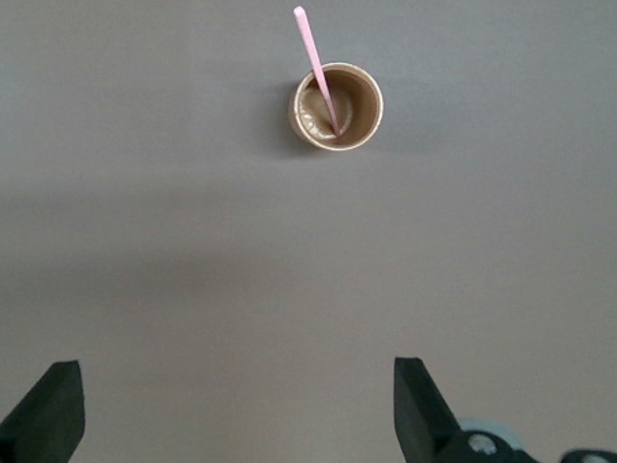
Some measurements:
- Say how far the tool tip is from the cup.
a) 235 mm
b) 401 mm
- b) 401 mm
